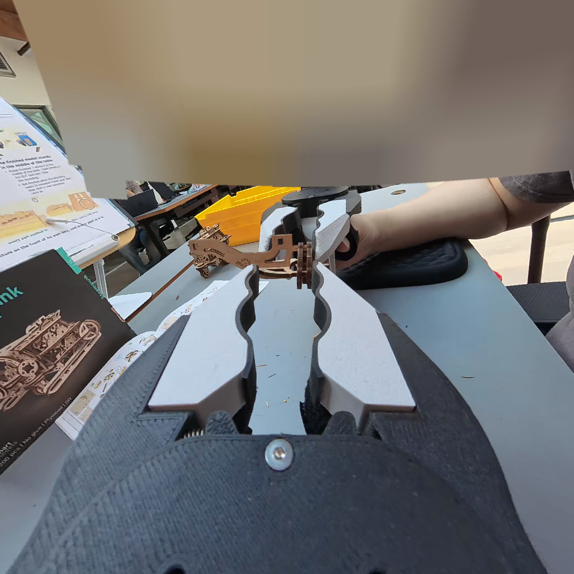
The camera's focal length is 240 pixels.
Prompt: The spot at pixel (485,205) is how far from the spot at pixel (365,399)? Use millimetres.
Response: Around 375 mm

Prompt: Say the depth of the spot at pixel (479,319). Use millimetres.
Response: Around 235 mm

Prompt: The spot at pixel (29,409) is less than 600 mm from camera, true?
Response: Yes

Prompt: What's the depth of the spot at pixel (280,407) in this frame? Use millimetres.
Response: Around 220 mm

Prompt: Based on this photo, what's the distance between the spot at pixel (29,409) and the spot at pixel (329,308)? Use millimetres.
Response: Around 380 mm

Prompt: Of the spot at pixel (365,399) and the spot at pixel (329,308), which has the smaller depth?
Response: The spot at pixel (365,399)

